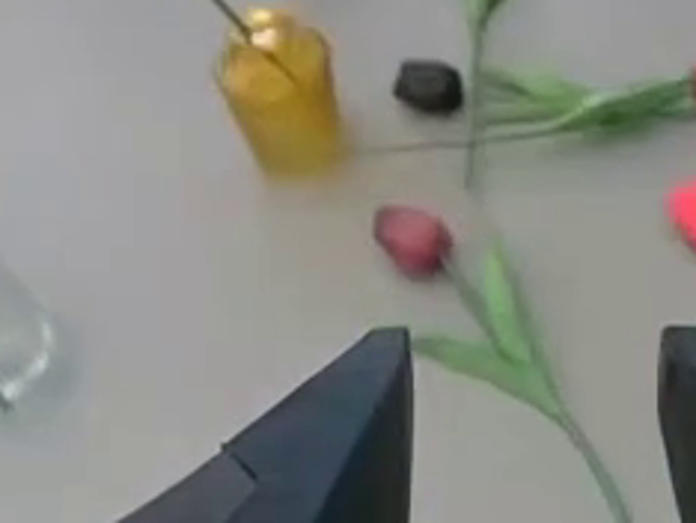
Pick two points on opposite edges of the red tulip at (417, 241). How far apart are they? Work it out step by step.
Real span ≈ 4.6 cm
Edge pixels: (384, 208), (441, 265)
Span in pixels = √((441 − 384)² + (265 − 208)²) = 81 px
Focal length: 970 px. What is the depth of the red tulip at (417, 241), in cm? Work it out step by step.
Distance from the camera = focal length × real span ÷ span in pixels = 970 × 4.6 ÷ 81 = 55.1 cm
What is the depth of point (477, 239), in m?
0.565
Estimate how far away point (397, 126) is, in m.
0.645
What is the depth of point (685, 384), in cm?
9.7
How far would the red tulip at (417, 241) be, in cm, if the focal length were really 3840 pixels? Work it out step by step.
Distance from the camera = focal length × real span ÷ span in pixels = 3840 × 4.6 ÷ 81 = 218.1 cm
